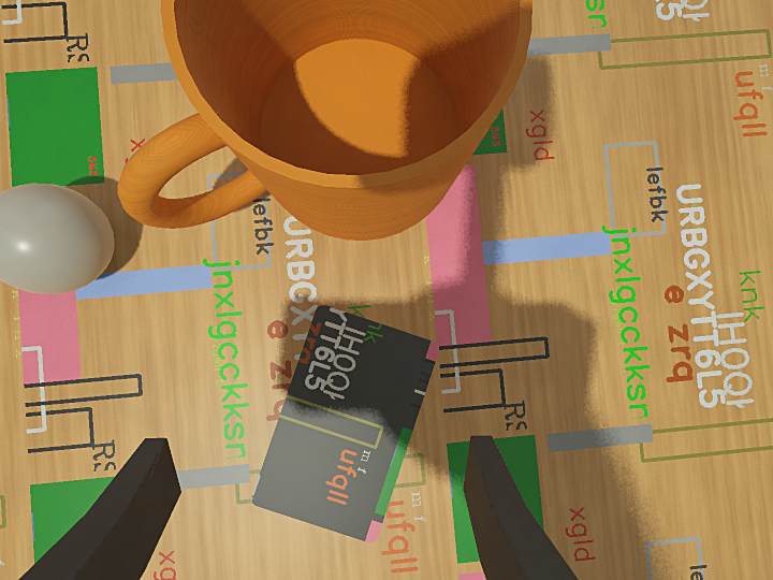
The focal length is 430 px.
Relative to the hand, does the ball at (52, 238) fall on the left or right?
left
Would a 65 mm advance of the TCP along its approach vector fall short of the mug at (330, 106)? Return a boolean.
true
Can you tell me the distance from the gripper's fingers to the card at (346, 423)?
approx. 82 mm
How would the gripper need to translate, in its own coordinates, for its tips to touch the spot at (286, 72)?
left by 23 mm, then up by 80 mm, then forward by 131 mm
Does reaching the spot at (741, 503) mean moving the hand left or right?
right
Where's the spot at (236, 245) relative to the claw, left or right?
left
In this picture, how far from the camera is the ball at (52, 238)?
approx. 140 mm
